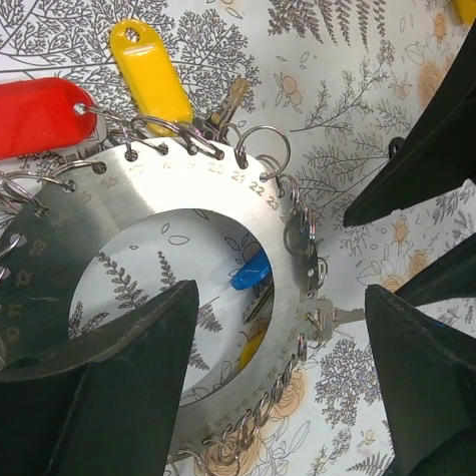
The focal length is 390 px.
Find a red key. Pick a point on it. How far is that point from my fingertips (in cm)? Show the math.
Where the fingertips would meet: at (280, 291), depth ≈ 14.9 cm
Red key: at (25, 117), depth ≈ 12.5 cm
Ahead = object depth - fingertip depth = 12.5 - 14.9 = -2.4 cm
Right of the fingertips ≈ -8.2 cm
Down from the fingertips ≈ -5.9 cm
Distance = √(ahead² + right² + down²) = √((-2.4)² + (-8.2)² + (-5.9)²) = 10.4 cm
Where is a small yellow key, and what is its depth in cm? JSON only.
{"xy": [143, 60], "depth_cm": 16.0}
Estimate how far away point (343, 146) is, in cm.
24.5
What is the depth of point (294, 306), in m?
0.194
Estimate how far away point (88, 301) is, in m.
0.152
